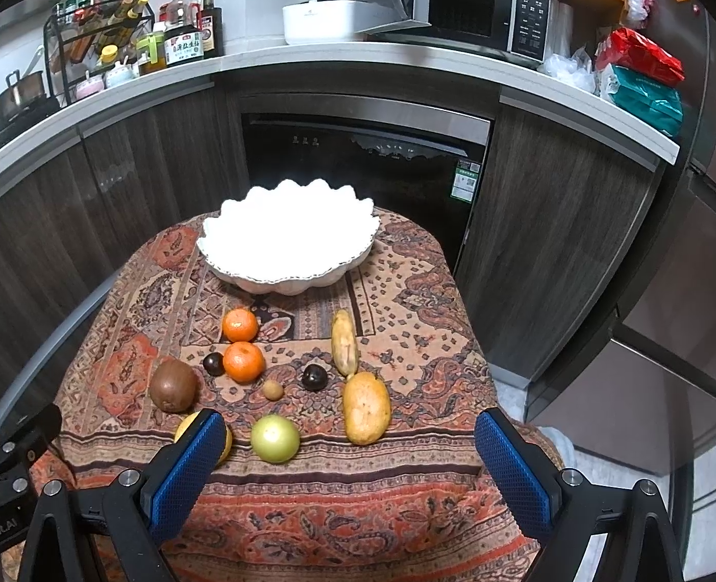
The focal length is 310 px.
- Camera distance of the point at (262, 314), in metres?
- Around 0.423 m.
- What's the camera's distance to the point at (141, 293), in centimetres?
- Around 43.9 cm.
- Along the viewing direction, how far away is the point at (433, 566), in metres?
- Around 0.179 m.
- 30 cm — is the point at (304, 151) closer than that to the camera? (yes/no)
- No.
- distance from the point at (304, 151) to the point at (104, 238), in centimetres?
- Around 49.5 cm.
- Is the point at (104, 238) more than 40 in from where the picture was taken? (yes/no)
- No.
